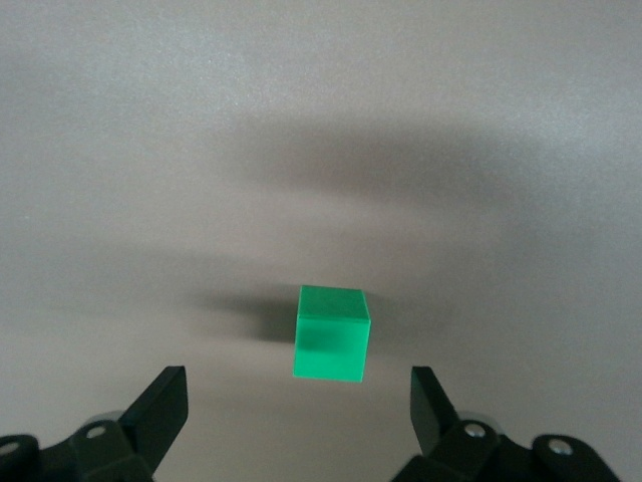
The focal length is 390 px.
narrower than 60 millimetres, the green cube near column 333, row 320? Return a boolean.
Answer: True
